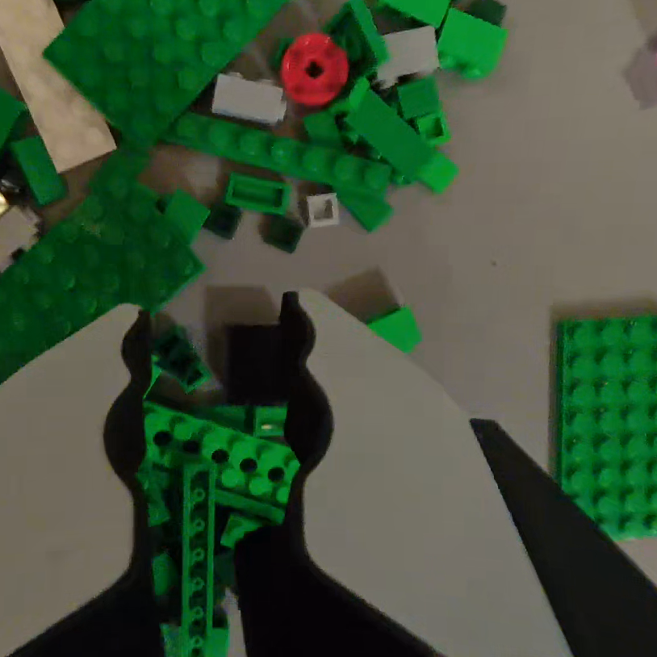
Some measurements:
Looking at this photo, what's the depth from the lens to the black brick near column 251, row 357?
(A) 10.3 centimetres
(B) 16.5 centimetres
B
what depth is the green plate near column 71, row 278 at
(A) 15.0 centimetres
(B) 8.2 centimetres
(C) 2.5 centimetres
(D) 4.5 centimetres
A
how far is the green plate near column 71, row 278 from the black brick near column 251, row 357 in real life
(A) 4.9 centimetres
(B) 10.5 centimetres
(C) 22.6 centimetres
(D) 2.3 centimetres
A
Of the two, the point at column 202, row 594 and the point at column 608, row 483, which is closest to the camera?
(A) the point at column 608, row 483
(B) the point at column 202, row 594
B
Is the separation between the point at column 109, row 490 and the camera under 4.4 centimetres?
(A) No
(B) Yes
A
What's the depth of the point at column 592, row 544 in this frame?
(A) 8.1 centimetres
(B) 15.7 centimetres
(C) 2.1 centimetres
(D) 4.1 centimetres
A
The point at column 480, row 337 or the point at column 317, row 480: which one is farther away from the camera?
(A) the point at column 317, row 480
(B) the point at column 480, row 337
B
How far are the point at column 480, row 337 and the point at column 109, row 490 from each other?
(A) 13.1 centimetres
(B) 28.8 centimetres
A
